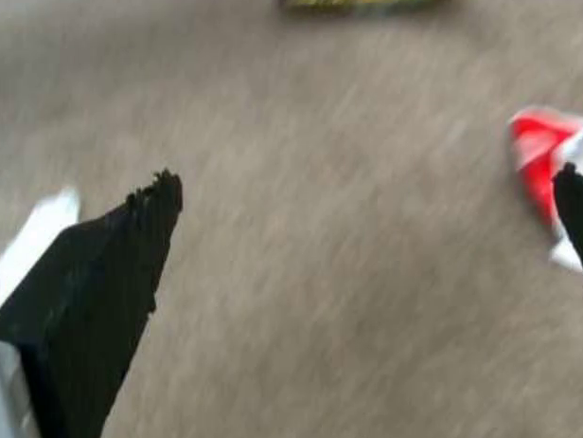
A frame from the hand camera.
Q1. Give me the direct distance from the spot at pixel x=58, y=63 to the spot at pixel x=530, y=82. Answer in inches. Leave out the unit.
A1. 18.0

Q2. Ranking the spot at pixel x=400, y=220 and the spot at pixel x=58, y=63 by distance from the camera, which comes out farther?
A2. spot at pixel x=58, y=63

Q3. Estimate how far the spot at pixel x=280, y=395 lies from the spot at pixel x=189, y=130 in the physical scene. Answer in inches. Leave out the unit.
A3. 8.0

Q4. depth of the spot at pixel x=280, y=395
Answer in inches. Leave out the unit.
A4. 11.5

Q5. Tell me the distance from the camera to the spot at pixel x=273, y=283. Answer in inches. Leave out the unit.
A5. 13.0

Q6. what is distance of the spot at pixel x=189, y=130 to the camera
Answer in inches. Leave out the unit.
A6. 16.3

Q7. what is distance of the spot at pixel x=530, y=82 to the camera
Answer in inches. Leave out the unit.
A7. 15.4

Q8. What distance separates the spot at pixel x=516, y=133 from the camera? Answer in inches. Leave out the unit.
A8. 13.5

